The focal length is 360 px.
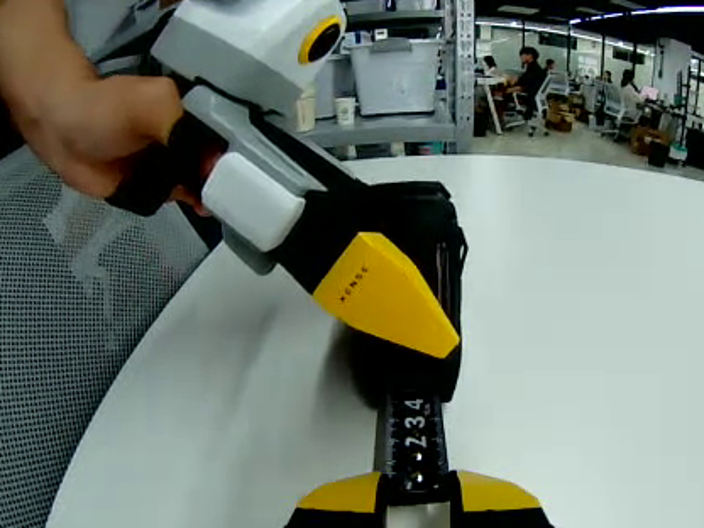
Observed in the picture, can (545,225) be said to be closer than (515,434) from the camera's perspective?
No

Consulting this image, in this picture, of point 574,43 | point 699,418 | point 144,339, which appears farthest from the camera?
point 574,43

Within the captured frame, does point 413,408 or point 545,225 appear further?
point 545,225

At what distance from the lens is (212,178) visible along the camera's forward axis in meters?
0.121

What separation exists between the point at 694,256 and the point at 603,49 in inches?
254.63

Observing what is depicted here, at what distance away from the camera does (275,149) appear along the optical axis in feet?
0.467

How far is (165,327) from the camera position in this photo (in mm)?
242

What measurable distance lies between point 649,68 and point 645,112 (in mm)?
1637

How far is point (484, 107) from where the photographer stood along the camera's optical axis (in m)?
3.769

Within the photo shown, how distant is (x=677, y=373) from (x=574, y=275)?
0.107m

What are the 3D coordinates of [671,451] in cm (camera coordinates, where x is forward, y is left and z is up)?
(9.6, -14.0, -8.3)

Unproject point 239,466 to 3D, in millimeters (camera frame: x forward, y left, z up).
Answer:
(139, 56, -89)

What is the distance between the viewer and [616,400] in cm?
12.9

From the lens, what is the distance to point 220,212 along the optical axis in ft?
0.409

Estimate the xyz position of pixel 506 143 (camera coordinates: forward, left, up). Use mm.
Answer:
(3551, -1646, 1391)

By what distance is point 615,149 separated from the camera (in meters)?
3.350

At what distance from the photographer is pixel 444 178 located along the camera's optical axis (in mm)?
419

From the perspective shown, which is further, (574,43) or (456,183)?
(574,43)

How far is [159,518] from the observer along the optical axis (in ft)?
0.381

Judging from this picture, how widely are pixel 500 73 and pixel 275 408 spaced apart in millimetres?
4840

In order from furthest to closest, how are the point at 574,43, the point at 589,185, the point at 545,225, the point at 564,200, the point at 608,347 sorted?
the point at 574,43 → the point at 589,185 → the point at 564,200 → the point at 545,225 → the point at 608,347

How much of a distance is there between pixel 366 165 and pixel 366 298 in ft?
1.345

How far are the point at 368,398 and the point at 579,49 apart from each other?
659.8 cm
